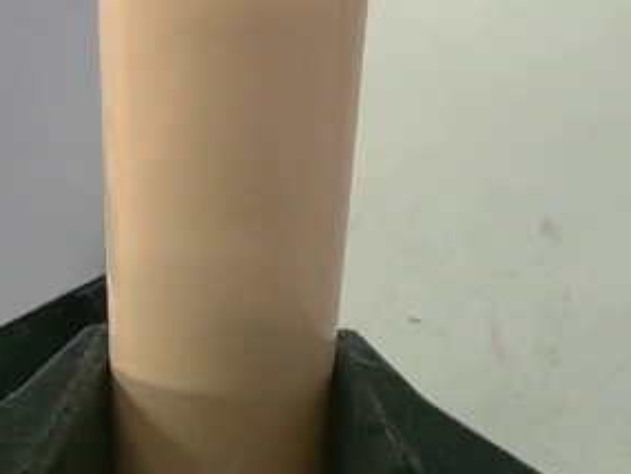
What's the camera's distance to the surface at (213,222)? [inches] -> 3.7 in
how far away is the pale peach-pink microphone at (226,142) from the camera in this shot
[inches] -> 3.5 in
Work out how far the surface at (457,430) is from the camera's viewpoint. [inches] -> 3.8 in
Say the depth of the surface at (89,415). [inches] -> 4.1 in
Less than 42 in from the camera: is that where the surface at (497,368) is? Reply YES or NO. -> YES
